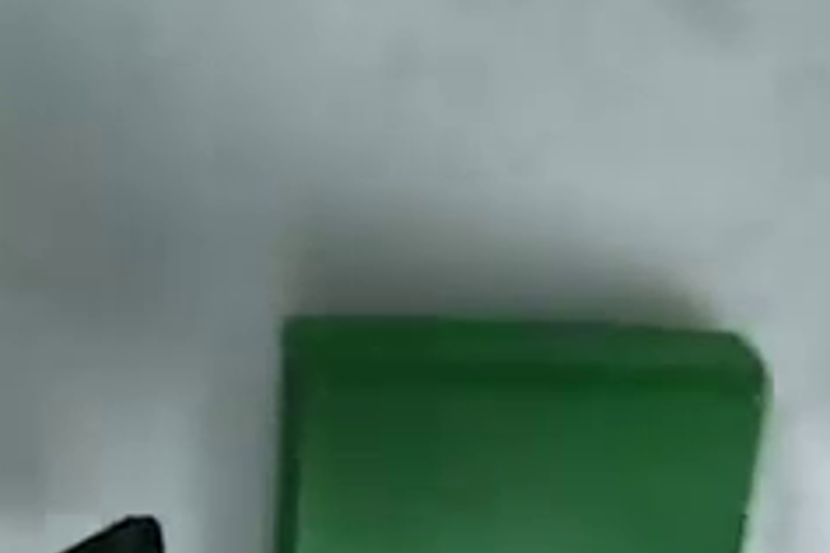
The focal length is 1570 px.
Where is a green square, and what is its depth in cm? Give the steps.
Pixel: (509, 537)
Edges: (276, 533), (741, 550)
Size in pixels = √((741 - 276)² + (550 - 533)²) = 465 px
True size ≈ 3.5 cm
Depth = focal length · true size / size in pixels = 1570 · 3.5 / 465 = 11.8 cm
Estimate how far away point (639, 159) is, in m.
0.116
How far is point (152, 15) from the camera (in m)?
0.111
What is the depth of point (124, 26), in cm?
11.2
